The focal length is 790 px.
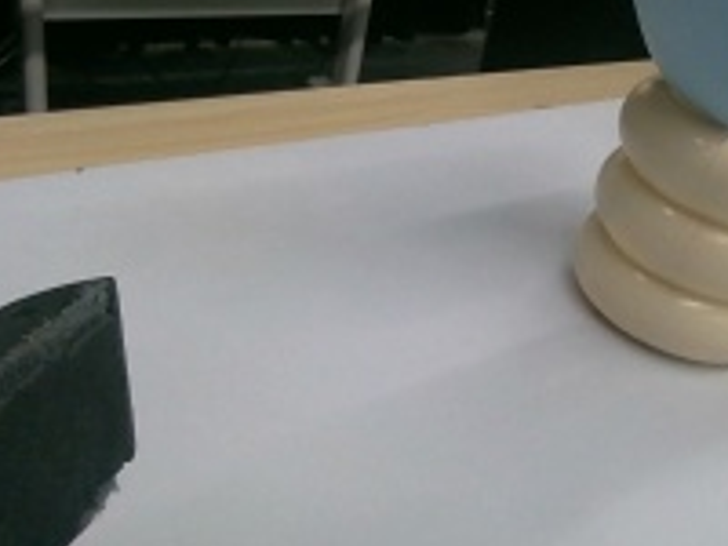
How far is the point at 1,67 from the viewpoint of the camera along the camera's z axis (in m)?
1.654

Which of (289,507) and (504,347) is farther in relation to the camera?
(504,347)

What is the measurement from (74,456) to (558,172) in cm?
40.9

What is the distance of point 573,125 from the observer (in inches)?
20.41

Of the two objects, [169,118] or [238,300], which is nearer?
[238,300]

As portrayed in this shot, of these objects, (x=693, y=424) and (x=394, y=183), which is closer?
(x=693, y=424)

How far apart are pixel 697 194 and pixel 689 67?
0.047 m

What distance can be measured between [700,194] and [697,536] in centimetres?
12.1

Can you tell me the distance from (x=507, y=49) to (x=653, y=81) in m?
1.528

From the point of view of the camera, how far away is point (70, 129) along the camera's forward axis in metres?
0.411

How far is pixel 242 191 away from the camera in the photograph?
377 millimetres

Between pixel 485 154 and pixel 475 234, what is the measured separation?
9.3cm

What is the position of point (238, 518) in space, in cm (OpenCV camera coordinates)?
(-3.5, 7.0, 23.2)

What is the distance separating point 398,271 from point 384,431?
0.313 ft

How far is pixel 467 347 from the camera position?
0.311 metres

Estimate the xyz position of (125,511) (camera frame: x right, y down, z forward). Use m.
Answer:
(-0.065, 0.066, 0.229)

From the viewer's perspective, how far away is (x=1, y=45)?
5.332 feet

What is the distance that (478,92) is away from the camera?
0.587 meters

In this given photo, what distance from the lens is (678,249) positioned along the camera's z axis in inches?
11.64

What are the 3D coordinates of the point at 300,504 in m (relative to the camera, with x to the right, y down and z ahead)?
(-0.018, 0.068, 0.239)

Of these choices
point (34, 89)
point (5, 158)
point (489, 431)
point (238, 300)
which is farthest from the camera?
point (34, 89)

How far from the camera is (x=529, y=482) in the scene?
259 millimetres

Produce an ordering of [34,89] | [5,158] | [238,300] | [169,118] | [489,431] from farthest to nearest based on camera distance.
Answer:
[34,89]
[169,118]
[5,158]
[238,300]
[489,431]
